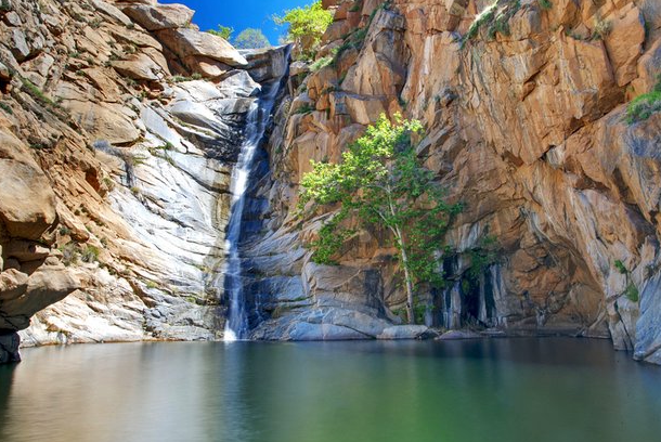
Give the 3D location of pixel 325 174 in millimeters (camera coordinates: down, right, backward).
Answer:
(-2876, -307, -32505)

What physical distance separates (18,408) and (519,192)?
80.9ft

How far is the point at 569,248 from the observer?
25.6 meters

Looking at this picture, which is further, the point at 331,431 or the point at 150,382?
the point at 150,382

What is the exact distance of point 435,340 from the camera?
27.2 meters

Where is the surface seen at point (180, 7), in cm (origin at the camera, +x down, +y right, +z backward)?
(-2460, -1724, -5923)

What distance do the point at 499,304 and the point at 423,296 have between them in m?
4.39

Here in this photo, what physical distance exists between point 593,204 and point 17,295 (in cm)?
2058

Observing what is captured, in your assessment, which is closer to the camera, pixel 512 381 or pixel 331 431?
pixel 331 431

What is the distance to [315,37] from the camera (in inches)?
2209

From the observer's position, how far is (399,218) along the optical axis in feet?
101

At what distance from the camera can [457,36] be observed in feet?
105

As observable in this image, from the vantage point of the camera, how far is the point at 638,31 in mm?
18590

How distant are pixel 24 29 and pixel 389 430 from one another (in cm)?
4491

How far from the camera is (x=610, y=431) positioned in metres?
8.37

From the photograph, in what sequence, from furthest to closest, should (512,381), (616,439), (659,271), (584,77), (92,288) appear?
(92,288)
(584,77)
(659,271)
(512,381)
(616,439)

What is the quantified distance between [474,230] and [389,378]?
18.1 meters

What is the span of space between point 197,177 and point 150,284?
1537 cm

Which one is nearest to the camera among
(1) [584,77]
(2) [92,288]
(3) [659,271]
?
(3) [659,271]

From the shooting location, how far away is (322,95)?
136 feet

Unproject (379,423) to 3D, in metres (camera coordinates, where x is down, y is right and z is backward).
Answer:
(3.52, 0.86, -9.21)

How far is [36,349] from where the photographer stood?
2399 cm
